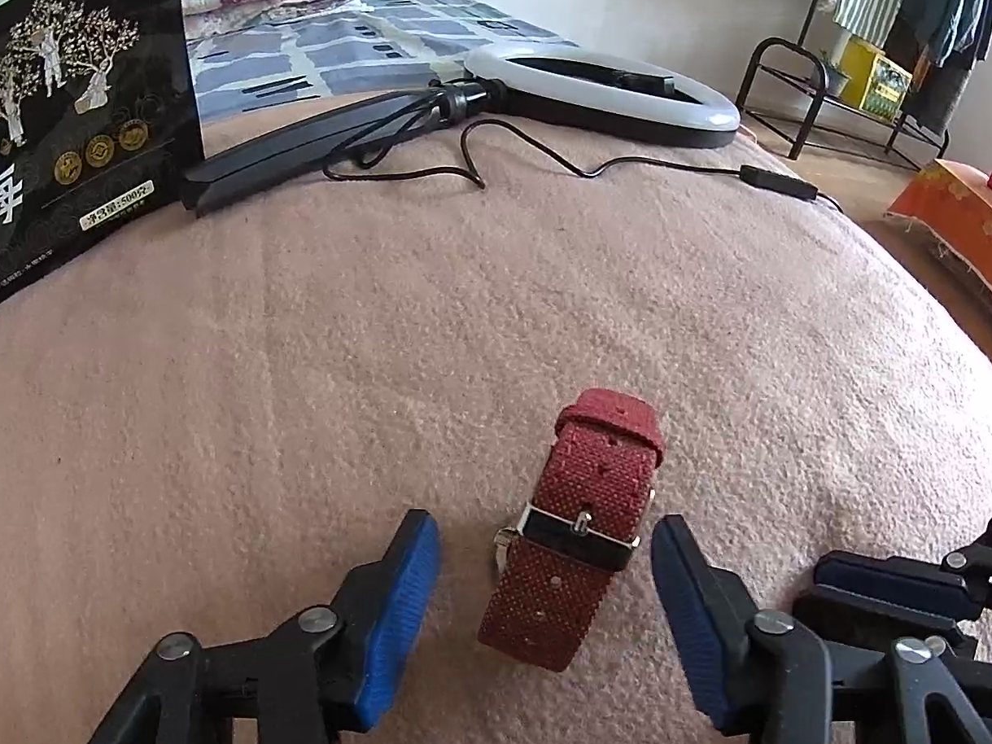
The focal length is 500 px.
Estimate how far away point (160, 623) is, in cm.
9.2
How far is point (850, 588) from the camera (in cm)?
12.6
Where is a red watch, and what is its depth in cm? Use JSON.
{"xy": [571, 538], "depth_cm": 8.0}
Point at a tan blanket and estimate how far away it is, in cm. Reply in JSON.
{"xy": [210, 417], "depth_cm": 13.4}
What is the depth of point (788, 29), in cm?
152.2
